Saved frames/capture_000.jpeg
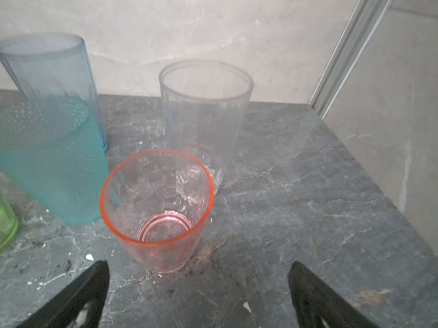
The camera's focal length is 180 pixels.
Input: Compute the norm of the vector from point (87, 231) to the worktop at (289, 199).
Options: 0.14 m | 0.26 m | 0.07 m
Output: 0.26 m
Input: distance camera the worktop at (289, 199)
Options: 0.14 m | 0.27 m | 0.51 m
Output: 0.27 m
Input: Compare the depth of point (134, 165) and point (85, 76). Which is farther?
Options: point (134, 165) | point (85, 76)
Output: point (85, 76)
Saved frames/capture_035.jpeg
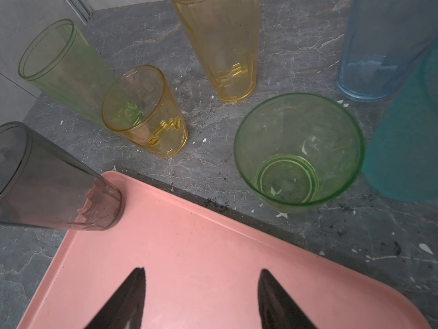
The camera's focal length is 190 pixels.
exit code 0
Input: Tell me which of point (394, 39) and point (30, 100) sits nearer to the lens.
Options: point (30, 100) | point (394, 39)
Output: point (394, 39)
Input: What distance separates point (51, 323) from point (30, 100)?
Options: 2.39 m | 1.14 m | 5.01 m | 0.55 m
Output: 0.55 m
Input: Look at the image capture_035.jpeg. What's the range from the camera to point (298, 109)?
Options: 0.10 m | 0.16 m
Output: 0.16 m
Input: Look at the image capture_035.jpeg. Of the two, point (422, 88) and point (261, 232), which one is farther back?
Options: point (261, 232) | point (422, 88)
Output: point (261, 232)
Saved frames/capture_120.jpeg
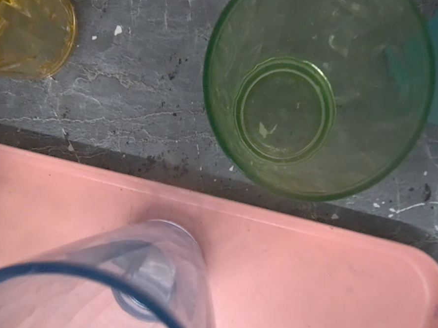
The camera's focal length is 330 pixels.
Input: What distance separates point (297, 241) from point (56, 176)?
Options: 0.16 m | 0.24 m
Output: 0.16 m
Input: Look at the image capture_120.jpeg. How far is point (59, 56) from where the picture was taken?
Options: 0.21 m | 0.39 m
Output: 0.21 m
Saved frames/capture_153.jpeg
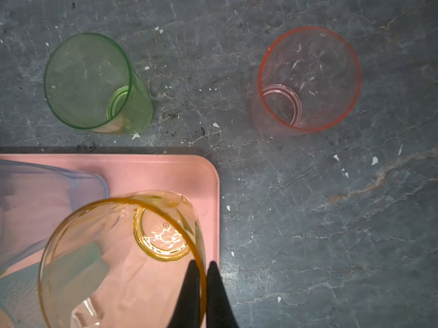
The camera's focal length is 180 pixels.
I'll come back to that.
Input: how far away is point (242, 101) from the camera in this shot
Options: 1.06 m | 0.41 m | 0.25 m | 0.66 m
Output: 0.25 m
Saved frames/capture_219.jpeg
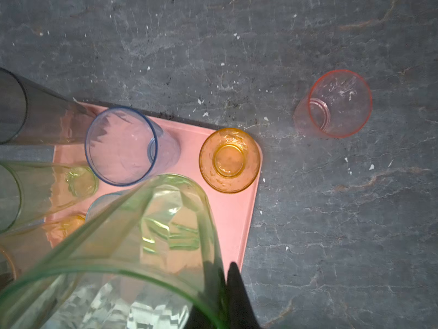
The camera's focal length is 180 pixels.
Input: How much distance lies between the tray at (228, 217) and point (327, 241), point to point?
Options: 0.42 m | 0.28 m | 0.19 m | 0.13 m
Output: 0.19 m
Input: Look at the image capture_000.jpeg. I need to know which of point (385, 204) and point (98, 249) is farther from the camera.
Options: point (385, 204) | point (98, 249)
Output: point (385, 204)
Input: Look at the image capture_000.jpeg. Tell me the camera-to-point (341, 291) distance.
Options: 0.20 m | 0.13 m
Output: 0.20 m
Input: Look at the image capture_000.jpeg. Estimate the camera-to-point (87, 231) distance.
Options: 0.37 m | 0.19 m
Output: 0.19 m
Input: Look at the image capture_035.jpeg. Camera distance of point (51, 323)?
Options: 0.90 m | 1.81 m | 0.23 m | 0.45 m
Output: 0.23 m
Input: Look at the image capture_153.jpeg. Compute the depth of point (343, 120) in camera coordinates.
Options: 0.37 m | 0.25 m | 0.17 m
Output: 0.25 m
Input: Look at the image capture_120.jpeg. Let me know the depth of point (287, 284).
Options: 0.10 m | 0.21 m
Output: 0.21 m
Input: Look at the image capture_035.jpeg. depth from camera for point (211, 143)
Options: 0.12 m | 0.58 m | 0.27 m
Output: 0.27 m
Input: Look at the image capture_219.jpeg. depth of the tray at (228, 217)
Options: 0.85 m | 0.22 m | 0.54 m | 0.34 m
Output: 0.34 m
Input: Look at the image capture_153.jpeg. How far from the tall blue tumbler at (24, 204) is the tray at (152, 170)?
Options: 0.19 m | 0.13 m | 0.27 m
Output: 0.13 m
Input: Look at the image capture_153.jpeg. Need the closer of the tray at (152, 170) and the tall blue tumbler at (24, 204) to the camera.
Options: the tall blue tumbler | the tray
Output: the tall blue tumbler
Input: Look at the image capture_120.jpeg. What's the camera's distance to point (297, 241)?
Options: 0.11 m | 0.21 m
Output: 0.21 m
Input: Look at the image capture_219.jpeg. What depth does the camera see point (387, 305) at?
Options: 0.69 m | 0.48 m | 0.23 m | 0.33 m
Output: 0.33 m
